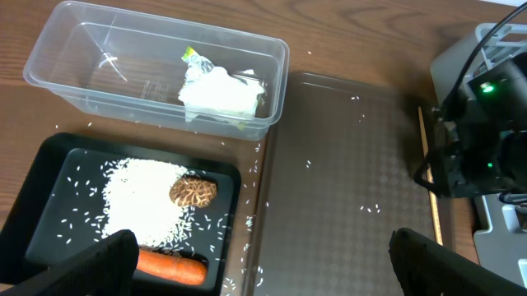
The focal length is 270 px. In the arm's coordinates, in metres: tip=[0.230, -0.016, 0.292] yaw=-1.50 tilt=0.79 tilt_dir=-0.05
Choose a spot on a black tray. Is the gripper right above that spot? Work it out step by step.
Black tray: pixel (36, 205)
Spot straight below the gripper: (238, 240)
Gap right in the image ≈ -0.269 m
Gap up in the image ≈ 0.042 m
Image right, in the arm's axes = (cos(yaw), sin(yaw)) = (cos(-1.50), sin(-1.50)) = (0.071, -0.997)
Image up, in the arm's axes = (-sin(yaw), cos(yaw)) = (0.997, 0.071)
Move = gap right · image right + gap up · image up = -0.269 · (0.071, -0.997) + 0.042 · (0.997, 0.071) = (0.023, 0.271) m
Goal = tip + move = (0.230, -0.016) + (0.023, 0.271) = (0.253, 0.255) m
Distance to move = √(0.023² + 0.271²) = 0.272 m
Lined up (within 0.02 m)? 0.272 ≥ 0.02, so no
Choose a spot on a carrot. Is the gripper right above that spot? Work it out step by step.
Carrot: pixel (169, 265)
Spot straight below the gripper: (238, 240)
Gap right in the image ≈ -0.086 m
Gap up in the image ≈ -0.030 m
Image right, in the arm's axes = (cos(yaw), sin(yaw)) = (cos(-1.50), sin(-1.50)) = (0.071, -0.997)
Image up, in the arm's axes = (-sin(yaw), cos(yaw)) = (0.997, 0.071)
Move = gap right · image right + gap up · image up = -0.086 · (0.071, -0.997) + (-0.030) · (0.997, 0.071) = (-0.036, 0.084) m
Goal = tip + move = (0.230, -0.016) + (-0.036, 0.084) = (0.194, 0.068) m
Distance to move = √((-0.036)² + 0.084²) = 0.091 m
Lined up (within 0.02 m)? 0.091 ≥ 0.02, so no
